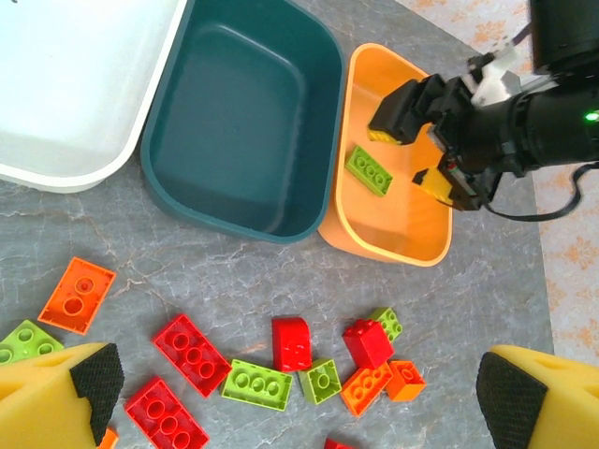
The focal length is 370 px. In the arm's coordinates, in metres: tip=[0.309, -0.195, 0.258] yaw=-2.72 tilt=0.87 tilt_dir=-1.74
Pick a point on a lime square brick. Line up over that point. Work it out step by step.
Lime square brick: at (321, 383)
Where the gripper would land: (136, 329)
Offset right in the picture ≈ 0.168 m
Offset up in the picture ≈ -0.055 m
Picture right, in the arm's axes = (cos(yaw), sin(yaw)) = (cos(-2.72), sin(-2.72)) = (-0.912, -0.409)
Picture up, in the arm's axes = (-sin(yaw), cos(yaw)) = (0.409, -0.912)
Move = offset right × picture right + offset up × picture up = 0.168 × (-0.912, -0.409) + (-0.055) × (0.409, -0.912) = (-0.176, -0.019) m
Target = tip + move = (0.309, -0.195) + (-0.176, -0.019) = (0.133, -0.214) m
Length of the move = √((-0.176)² + (-0.019)²) = 0.177 m
Lined up before moving (within 0.02 m)? 0.177 ≥ 0.02, so no
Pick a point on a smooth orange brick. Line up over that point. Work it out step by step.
Smooth orange brick: at (73, 304)
Where the gripper would land: (136, 329)
Offset right in the picture ≈ -0.047 m
Offset up in the picture ≈ 0.019 m
Picture right, in the arm's axes = (cos(yaw), sin(yaw)) = (cos(-2.72), sin(-2.72)) = (-0.912, -0.409)
Picture up, in the arm's axes = (-sin(yaw), cos(yaw)) = (0.409, -0.912)
Move = offset right × picture right + offset up × picture up = -0.047 × (-0.912, -0.409) + 0.019 × (0.409, -0.912) = (0.051, 0.002) m
Target = tip + move = (0.309, -0.195) + (0.051, 0.002) = (0.360, -0.193) m
Length of the move = √(0.051² + 0.002²) = 0.051 m
Lined up before moving (within 0.02 m)? 0.051 ≥ 0.02, so no
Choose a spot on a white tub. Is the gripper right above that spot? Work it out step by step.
White tub: at (81, 61)
Where the gripper would land: (136, 329)
Offset right in the picture ≈ -0.065 m
Offset up in the picture ≈ 0.223 m
Picture right, in the arm's axes = (cos(yaw), sin(yaw)) = (cos(-2.72), sin(-2.72)) = (-0.912, -0.409)
Picture up, in the arm's axes = (-sin(yaw), cos(yaw)) = (0.409, -0.912)
Move = offset right × picture right + offset up × picture up = -0.065 × (-0.912, -0.409) + 0.223 × (0.409, -0.912) = (0.150, -0.177) m
Target = tip + move = (0.309, -0.195) + (0.150, -0.177) = (0.459, -0.372) m
Length of the move = √(0.150² + (-0.177)²) = 0.232 m
Lined up (within 0.02 m)? 0.232 ≥ 0.02, so no
